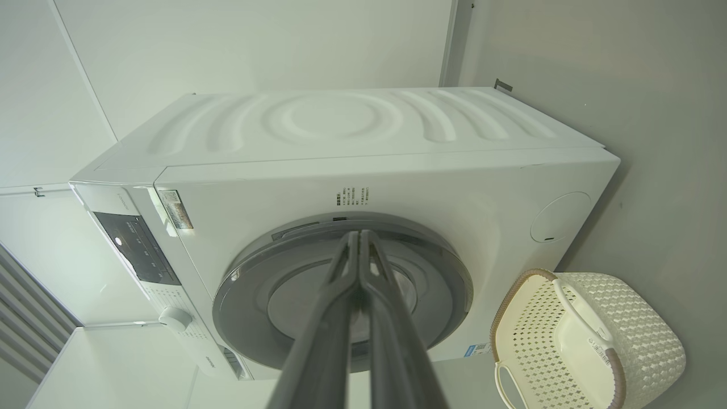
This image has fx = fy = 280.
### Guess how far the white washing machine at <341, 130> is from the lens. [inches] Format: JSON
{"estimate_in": 18.9}

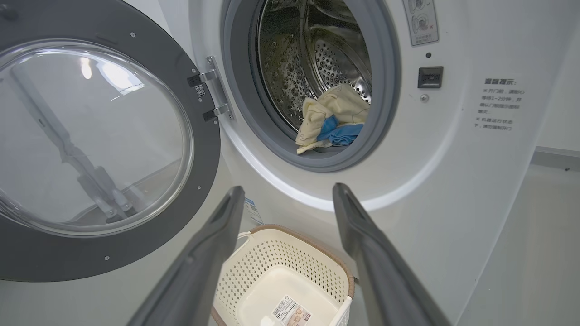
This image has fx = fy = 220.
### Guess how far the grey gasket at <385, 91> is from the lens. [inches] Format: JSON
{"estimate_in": 9.8}

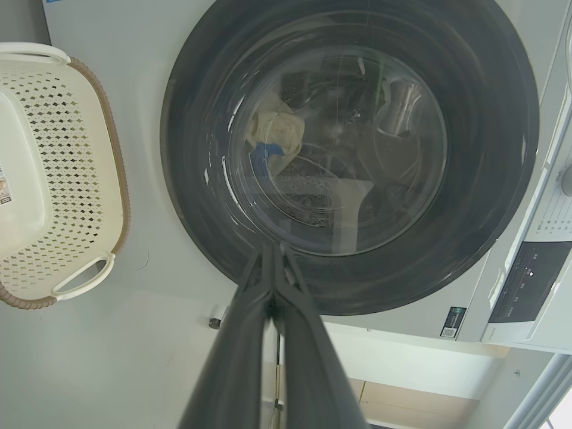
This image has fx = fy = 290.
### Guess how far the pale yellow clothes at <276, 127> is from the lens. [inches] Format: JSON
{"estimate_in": 18.4}

